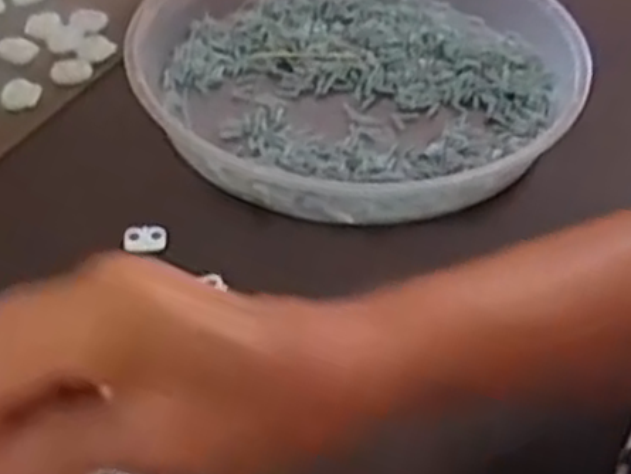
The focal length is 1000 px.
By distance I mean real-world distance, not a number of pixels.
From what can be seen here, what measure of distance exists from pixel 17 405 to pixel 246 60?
0.335 meters

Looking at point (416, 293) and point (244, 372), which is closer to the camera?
point (244, 372)

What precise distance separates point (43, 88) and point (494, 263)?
309 mm

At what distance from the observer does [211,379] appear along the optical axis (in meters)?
0.261

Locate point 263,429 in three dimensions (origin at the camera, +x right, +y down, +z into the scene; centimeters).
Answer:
(-1.4, 5.0, 26.1)

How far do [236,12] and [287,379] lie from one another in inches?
14.64

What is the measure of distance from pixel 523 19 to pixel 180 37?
0.196 m

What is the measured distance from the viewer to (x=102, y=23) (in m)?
0.583

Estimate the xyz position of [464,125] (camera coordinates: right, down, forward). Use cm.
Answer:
(7.8, -5.8, 52.1)

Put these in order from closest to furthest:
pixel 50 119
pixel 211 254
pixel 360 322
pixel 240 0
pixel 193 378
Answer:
pixel 193 378
pixel 360 322
pixel 211 254
pixel 50 119
pixel 240 0

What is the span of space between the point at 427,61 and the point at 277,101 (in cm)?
9.0

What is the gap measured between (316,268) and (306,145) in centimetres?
7.4

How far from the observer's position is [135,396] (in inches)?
10.25

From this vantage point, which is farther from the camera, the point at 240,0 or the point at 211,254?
the point at 240,0

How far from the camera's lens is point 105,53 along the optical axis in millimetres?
571

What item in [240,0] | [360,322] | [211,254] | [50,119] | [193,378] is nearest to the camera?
[193,378]

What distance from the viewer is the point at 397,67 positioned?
0.555 m

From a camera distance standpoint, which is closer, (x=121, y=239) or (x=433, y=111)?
(x=121, y=239)

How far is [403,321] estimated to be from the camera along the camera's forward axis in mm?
297

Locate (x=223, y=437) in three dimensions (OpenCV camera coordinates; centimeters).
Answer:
(-2.4, 5.2, 25.9)

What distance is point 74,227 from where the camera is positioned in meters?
0.460

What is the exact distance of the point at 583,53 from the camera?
512mm

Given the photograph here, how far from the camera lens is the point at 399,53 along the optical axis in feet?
1.845
